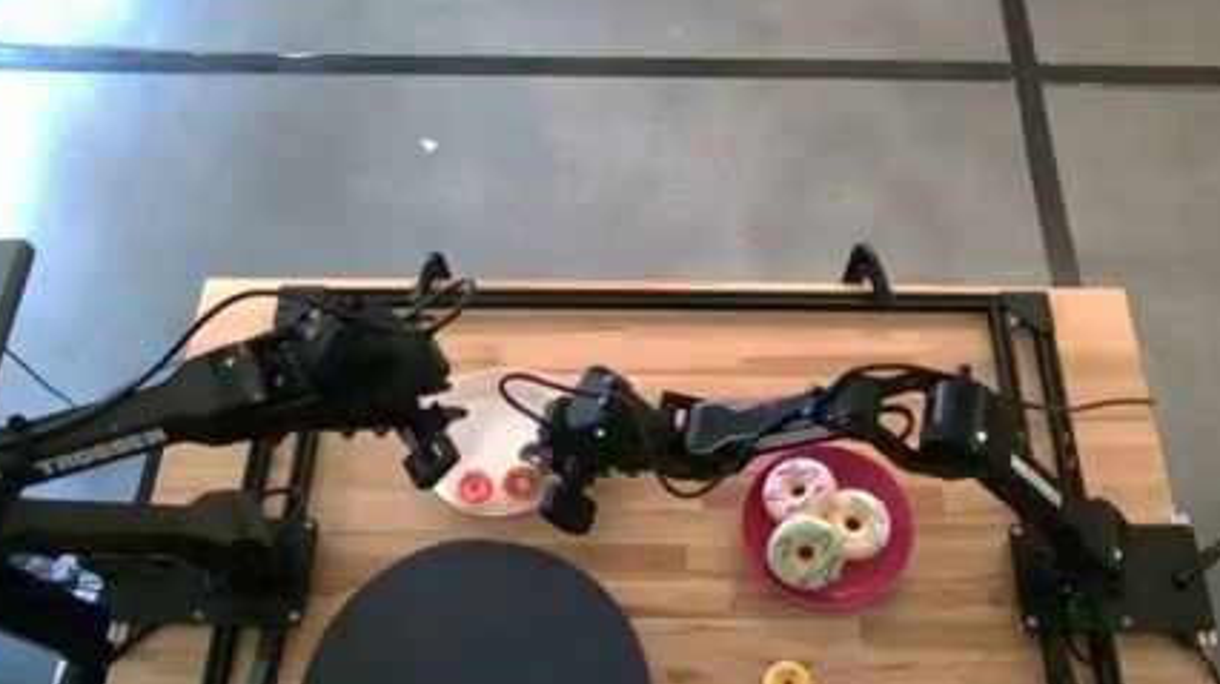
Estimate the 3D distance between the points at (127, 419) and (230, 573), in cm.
26.3
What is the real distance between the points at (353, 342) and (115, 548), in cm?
31.2
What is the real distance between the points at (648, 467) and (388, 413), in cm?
27.5
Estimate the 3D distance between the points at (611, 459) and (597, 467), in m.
0.033
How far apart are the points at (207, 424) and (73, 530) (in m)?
0.183
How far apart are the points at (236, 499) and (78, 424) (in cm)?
24.1
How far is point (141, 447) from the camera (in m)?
0.726
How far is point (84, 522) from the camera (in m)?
0.797
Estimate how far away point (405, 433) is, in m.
0.890
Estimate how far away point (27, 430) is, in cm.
68.9
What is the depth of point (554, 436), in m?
0.961
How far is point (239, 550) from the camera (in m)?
0.906
